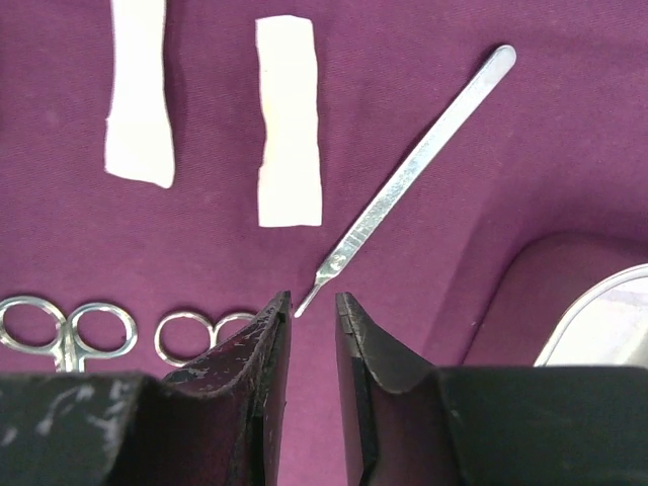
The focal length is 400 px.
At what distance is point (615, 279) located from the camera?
0.126 meters

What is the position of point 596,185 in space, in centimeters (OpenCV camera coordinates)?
(11.0, -2.4, 15.8)

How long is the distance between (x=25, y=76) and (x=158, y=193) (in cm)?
5.1

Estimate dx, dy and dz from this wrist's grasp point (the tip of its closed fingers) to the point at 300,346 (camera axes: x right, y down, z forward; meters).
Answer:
(-0.007, 0.025, 0.029)

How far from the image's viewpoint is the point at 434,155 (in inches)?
5.72

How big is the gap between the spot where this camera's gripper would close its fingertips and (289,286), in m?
0.018

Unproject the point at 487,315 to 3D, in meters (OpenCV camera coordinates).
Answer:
(0.074, 0.031, 0.178)

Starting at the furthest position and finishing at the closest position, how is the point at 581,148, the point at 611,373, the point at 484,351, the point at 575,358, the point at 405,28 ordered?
the point at 575,358 → the point at 484,351 → the point at 581,148 → the point at 405,28 → the point at 611,373

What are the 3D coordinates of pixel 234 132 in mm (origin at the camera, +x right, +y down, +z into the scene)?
(-30, -39, 134)

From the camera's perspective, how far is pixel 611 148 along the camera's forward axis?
0.498ft

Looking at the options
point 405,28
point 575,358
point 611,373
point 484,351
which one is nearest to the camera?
point 611,373

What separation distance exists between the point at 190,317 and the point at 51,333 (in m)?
0.057

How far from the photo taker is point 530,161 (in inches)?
5.92

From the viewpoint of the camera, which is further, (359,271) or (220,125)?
(359,271)

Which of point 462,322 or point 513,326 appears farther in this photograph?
point 462,322

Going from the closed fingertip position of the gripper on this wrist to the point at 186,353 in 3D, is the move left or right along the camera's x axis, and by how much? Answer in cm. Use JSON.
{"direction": "left", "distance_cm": 5.6}

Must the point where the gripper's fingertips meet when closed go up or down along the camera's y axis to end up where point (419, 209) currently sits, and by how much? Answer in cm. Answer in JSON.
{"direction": "up", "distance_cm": 3.5}

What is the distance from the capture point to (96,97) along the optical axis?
0.124 metres

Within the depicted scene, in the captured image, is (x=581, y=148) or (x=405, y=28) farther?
(x=581, y=148)

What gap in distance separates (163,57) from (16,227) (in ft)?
0.268

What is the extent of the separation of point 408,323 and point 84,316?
137 mm

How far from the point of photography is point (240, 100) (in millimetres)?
130

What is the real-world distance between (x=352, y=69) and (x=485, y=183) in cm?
6.7

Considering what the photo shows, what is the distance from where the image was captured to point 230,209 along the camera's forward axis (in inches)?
5.76

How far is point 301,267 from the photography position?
0.160m

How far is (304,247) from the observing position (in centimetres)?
15.6

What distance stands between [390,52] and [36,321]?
0.551ft
